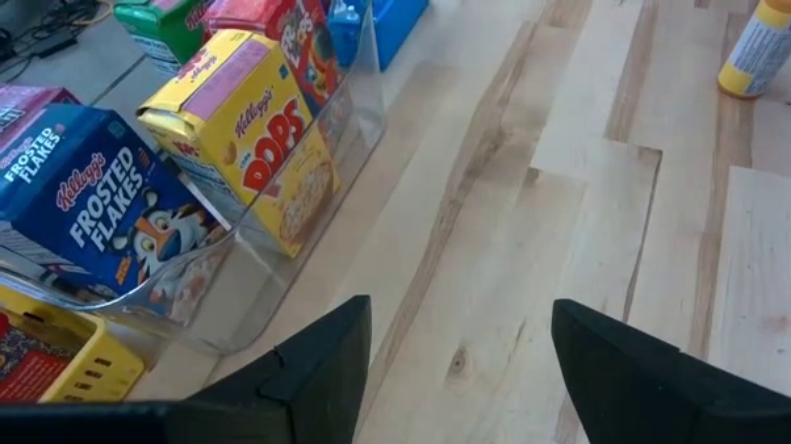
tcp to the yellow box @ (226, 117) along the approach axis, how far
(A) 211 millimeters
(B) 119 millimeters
B
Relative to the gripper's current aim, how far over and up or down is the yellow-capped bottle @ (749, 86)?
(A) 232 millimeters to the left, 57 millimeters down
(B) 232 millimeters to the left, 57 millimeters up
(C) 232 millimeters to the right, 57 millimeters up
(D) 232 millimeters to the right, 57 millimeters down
C
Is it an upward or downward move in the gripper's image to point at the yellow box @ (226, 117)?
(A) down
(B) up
B
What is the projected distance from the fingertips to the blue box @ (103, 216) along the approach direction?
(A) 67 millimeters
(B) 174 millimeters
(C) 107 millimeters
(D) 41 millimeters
C
